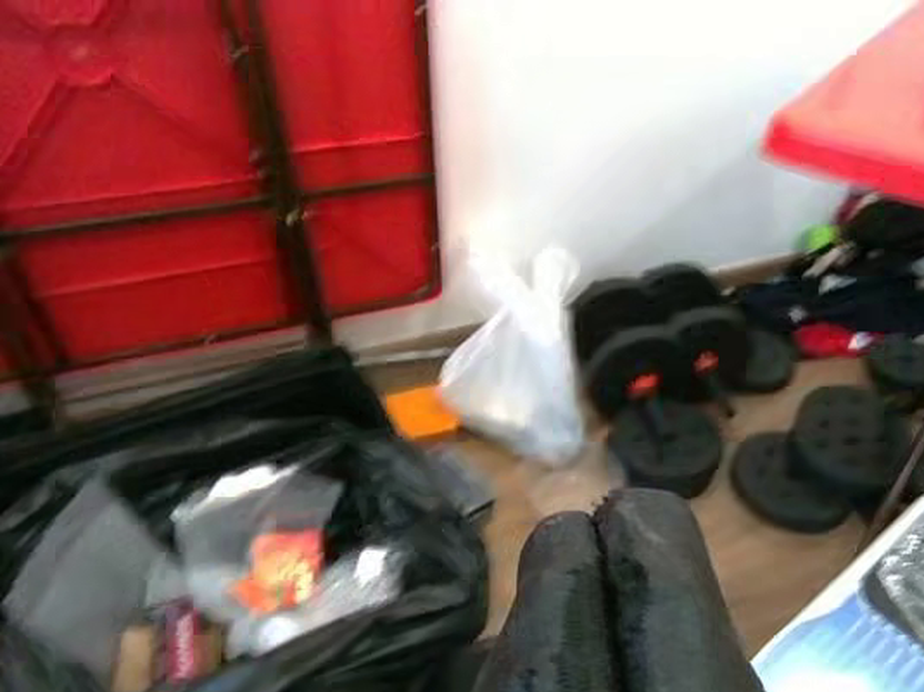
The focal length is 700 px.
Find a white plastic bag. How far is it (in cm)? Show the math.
Pixel: (508, 380)
Edge pixels: (508, 264), (513, 450)
Apparent size = √((513 - 508)² + (450 - 264)²) = 186 px
Real size ≈ 31.2 cm
Depth = focal length × real size / apparent size = 700 × 31.2 / 186 = 117.4 cm
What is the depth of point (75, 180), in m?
0.876
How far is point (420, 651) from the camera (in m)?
0.743
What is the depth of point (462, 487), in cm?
110.1
